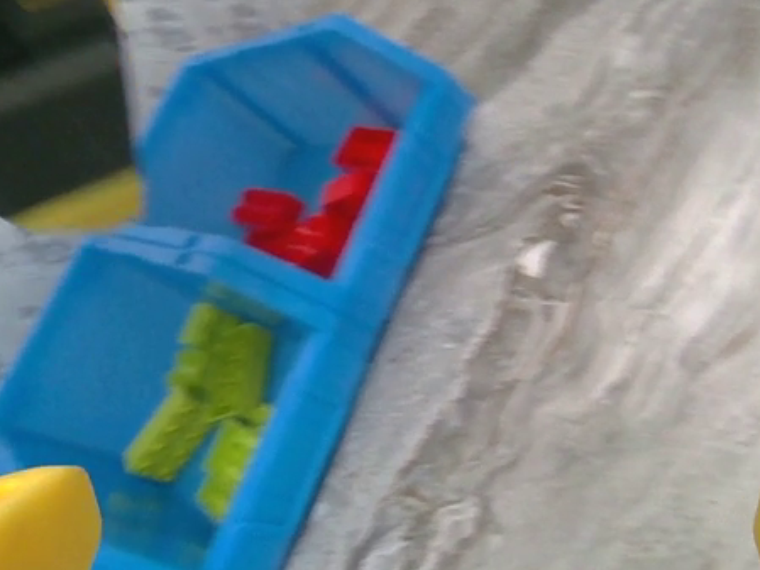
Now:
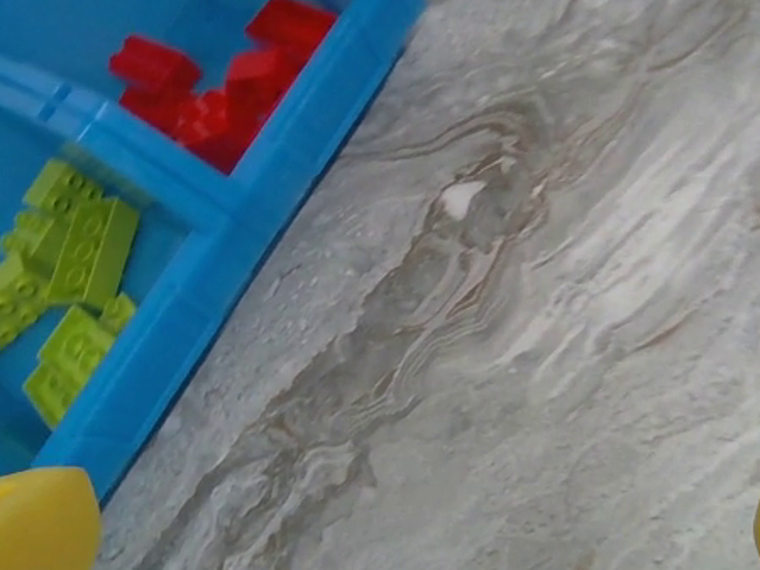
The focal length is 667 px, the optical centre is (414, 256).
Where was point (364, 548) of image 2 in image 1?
out of view
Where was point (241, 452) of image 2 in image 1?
[380, 523]
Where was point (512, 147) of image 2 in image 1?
[569, 204]
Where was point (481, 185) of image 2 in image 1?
[549, 243]
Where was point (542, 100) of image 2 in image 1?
[590, 157]
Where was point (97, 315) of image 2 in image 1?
[247, 424]
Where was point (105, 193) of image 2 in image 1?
[242, 321]
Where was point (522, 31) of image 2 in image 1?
[562, 103]
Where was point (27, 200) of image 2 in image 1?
[182, 340]
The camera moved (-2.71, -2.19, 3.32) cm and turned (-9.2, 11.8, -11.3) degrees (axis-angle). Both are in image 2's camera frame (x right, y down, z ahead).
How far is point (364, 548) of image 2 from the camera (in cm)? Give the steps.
In image 1: out of view, so can't triangulate
Depth by eye ≈ 26.1 cm
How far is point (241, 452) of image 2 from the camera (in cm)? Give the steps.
In image 1: (380, 523)
Lens distortion: small
With the camera's turn undone = (380, 523) rotated by (9.2, -11.8, 11.3) degrees = (203, 388)
Shift in y = 388 − 452 = -64 px
Pixels from centre = 388 − 256 = 132 px
Depth = (focal length × move down − pixels from centre × move ahead) / shift = (667 × (-2.19) − 132 × 3.32) / (-64) = (-1460.73 − 438.24) / (-64) = -1898.97 / (-64) = 29.7 cm
